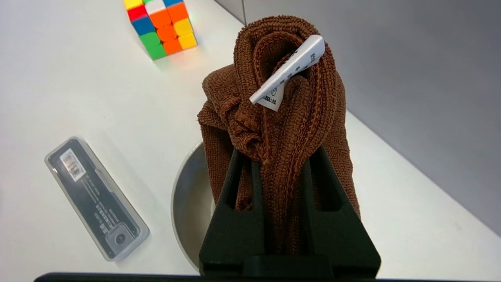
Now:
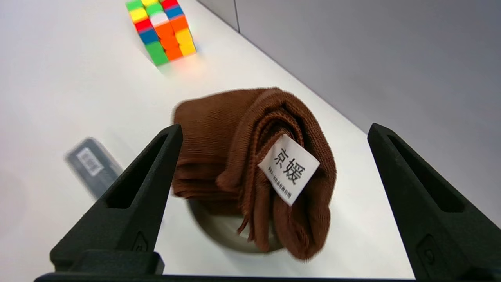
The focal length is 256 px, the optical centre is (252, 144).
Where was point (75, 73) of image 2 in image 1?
[64, 65]
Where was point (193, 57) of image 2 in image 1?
[193, 51]
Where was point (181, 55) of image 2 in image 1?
[180, 48]
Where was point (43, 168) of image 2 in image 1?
[22, 170]
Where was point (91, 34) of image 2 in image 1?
[84, 24]
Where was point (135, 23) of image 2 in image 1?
[128, 11]
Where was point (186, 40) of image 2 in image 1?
[185, 31]
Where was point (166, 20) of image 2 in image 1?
[163, 8]
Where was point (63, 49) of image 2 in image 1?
[53, 40]
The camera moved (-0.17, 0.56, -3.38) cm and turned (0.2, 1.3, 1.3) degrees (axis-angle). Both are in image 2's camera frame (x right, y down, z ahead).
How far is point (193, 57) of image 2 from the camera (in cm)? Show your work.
Match in image 1: (193, 51)
Lens distortion: small
Corrected for the turn = (193, 51) rotated by (-0.2, -1.3, -1.3) degrees = (185, 53)
Parallax in x = 185 - 193 = -8 px, too small to triangulate
Depth ≈ 34.6 cm
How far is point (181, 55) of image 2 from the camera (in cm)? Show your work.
Match in image 1: (180, 48)
Lens distortion: small
Corrected for the turn = (180, 48) rotated by (-0.2, -1.3, -1.3) degrees = (172, 50)
Parallax in x = 172 - 181 = -9 px, too small to triangulate
Depth ≈ 33.9 cm
